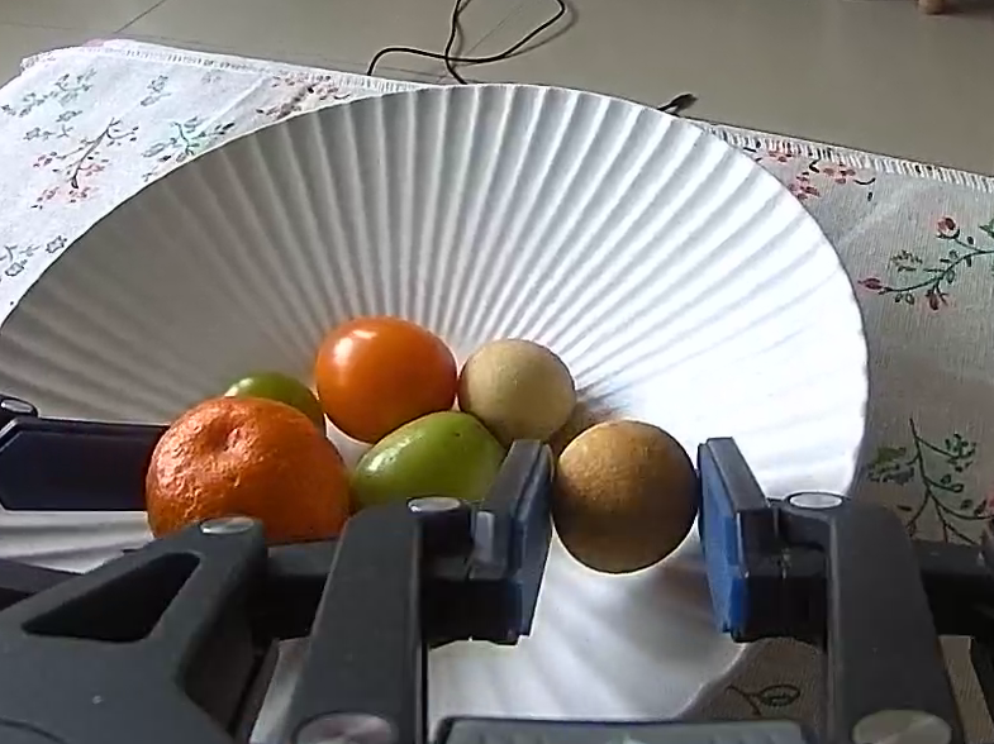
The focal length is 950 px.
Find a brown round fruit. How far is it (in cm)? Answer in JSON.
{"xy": [624, 494], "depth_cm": 13.1}
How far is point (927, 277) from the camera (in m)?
0.257
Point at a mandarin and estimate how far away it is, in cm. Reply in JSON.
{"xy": [246, 470], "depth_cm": 15.9}
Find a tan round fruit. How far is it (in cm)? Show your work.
Location: (515, 390)
Opposite edges: (486, 428), (551, 352)
Apparent span = √((551 - 486)² + (428 - 352)²) = 100 px
Physical span ≈ 2.2 cm
Distance = focal length · physical span / apparent span = 950 · 2.2 / 100 = 20.9 cm
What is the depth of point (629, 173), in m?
0.245
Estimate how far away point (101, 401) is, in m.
0.206
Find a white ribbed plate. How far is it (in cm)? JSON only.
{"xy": [502, 196], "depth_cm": 25.6}
